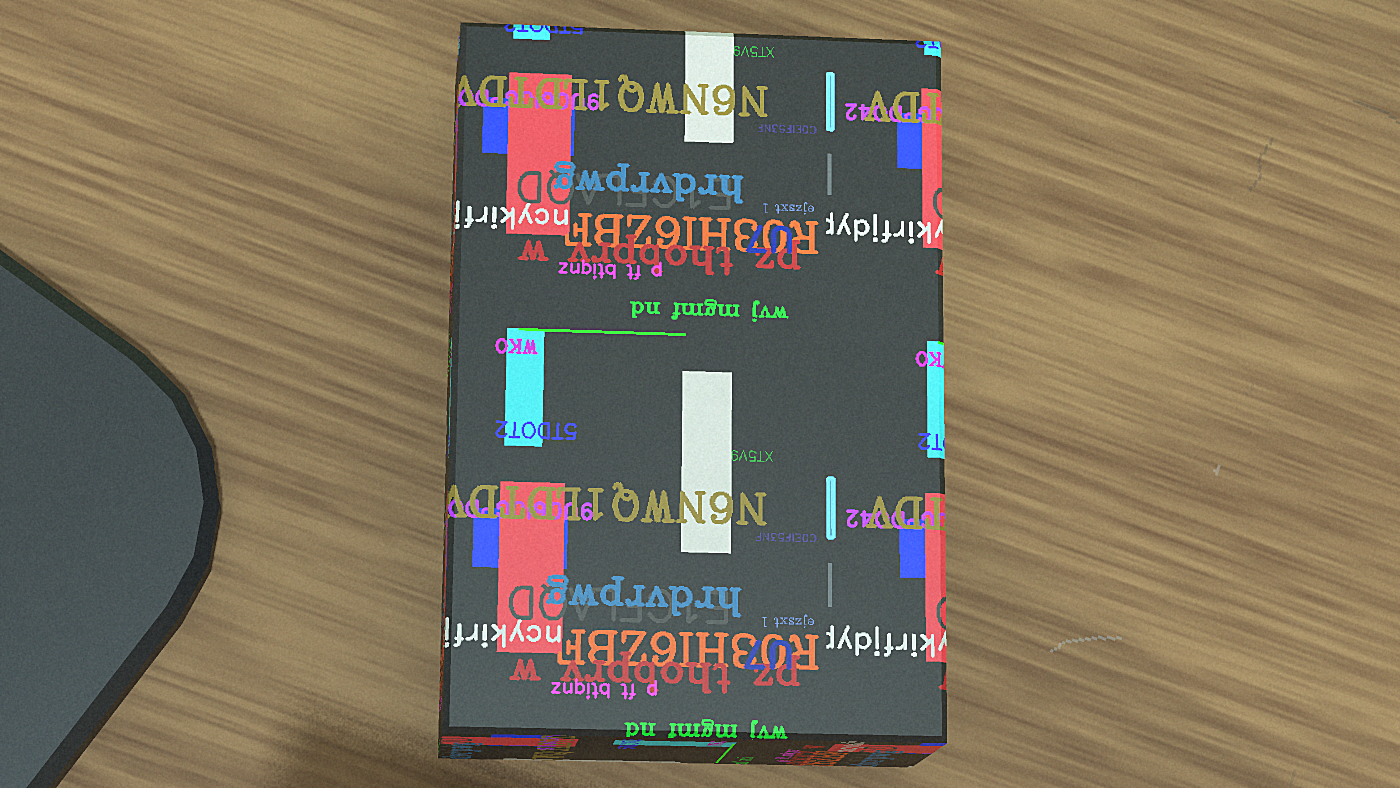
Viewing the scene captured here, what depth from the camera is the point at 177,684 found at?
437 mm

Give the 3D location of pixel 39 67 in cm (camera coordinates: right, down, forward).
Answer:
(-9.2, -4.5, 45.4)

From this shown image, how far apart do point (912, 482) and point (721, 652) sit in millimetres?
34

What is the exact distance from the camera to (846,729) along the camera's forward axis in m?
0.414

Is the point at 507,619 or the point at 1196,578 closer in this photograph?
the point at 507,619

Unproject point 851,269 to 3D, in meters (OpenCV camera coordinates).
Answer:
(0.020, -0.016, 0.428)

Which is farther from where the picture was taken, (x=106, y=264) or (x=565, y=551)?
(x=106, y=264)

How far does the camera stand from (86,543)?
43.0 centimetres

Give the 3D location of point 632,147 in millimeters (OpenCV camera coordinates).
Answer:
(-9, -32, 429)

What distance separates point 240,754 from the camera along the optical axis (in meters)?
0.435

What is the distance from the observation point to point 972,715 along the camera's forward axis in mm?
446

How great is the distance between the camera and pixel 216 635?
439mm

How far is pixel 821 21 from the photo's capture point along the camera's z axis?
1.531 ft

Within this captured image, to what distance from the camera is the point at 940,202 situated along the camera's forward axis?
43.2 centimetres

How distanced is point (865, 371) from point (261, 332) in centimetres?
8.5

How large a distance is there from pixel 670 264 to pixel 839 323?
2.3 centimetres

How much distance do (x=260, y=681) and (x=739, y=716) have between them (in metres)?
0.069

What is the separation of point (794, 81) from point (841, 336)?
0.116 feet

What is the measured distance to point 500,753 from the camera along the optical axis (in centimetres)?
43.1

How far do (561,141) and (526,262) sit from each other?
1.7 cm
